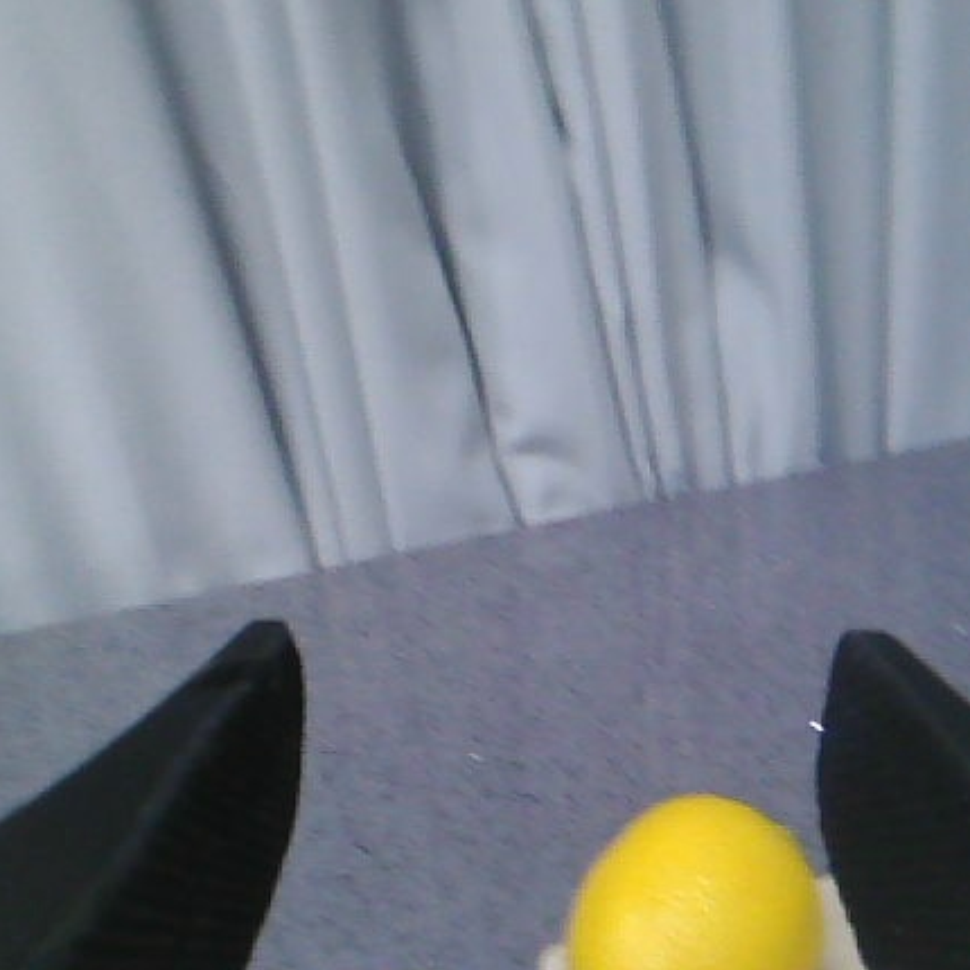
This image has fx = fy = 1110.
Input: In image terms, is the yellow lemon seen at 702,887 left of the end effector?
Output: No.
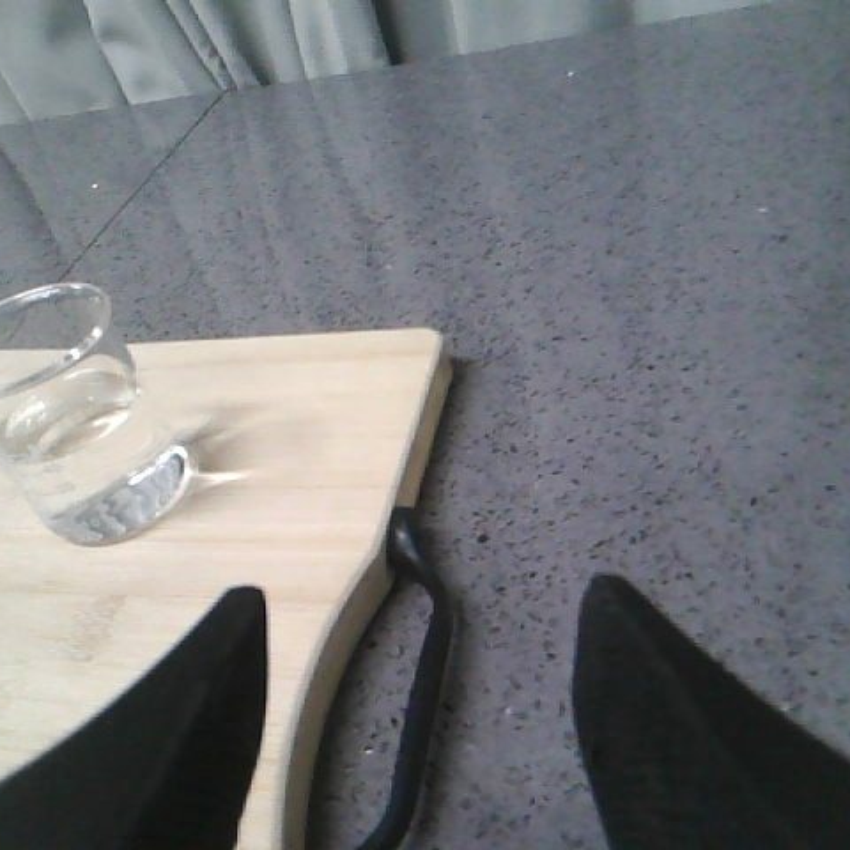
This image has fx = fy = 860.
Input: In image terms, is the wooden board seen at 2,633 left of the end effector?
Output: Yes.
